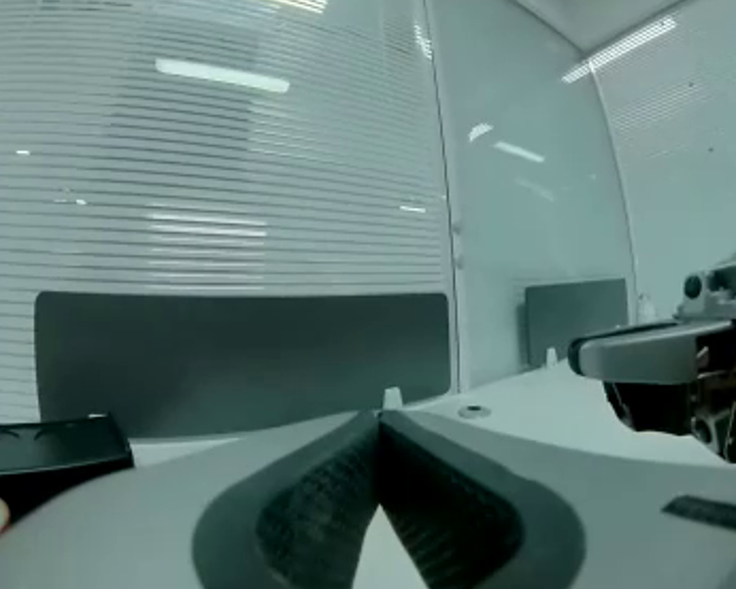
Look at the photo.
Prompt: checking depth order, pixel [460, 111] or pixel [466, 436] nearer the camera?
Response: pixel [466, 436]

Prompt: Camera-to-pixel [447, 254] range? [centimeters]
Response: 78.1

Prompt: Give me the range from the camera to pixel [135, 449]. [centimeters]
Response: 47.4

